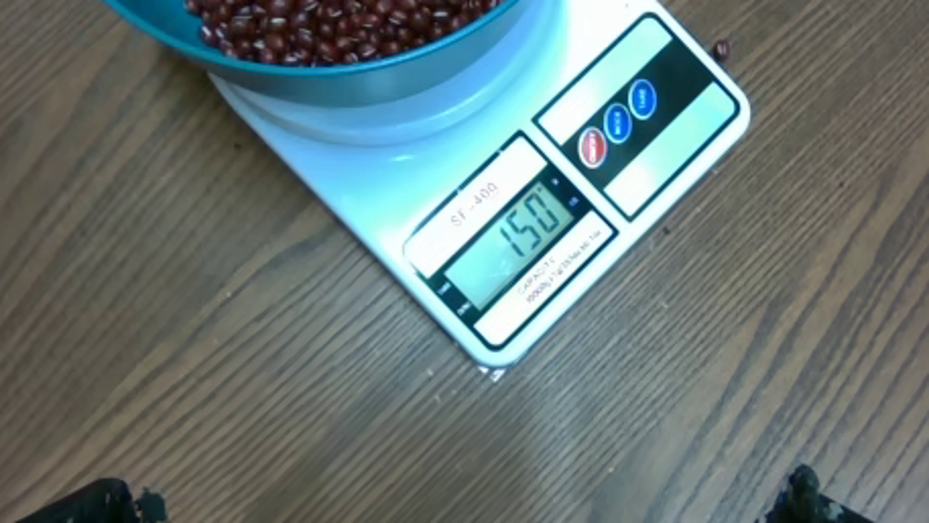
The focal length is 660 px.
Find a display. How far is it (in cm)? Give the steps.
Location: (509, 245)
Edge pixels: (461, 290), (557, 200)
Apparent span = √((557 - 461)² + (290 - 200)²) = 132 px
Physical span ≈ 5.1 cm
Depth = focal length × physical span / apparent span = 660 × 5.1 / 132 = 25.5 cm
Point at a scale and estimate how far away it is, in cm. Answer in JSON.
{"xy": [499, 180], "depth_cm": 25.5}
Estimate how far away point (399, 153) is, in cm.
25.5
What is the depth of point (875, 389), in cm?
26.2
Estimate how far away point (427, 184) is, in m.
0.25
